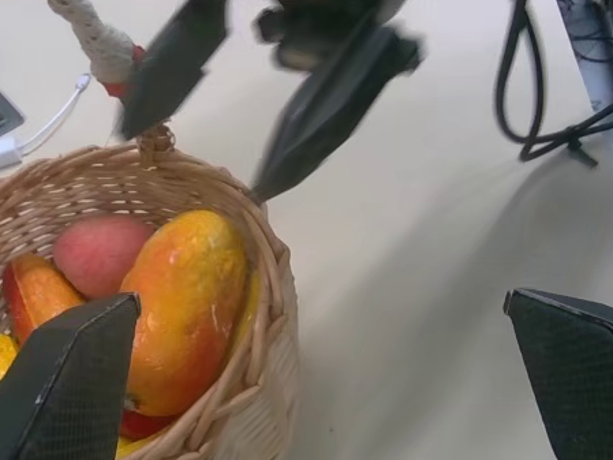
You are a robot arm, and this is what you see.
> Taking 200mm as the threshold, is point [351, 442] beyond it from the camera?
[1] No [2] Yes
2
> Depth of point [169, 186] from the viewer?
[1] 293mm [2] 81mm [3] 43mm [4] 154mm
1
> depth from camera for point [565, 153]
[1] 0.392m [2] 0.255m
1
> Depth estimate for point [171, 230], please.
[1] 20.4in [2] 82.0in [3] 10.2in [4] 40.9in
3
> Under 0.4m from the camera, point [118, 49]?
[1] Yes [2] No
1
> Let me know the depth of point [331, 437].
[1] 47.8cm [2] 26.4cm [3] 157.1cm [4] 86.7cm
2
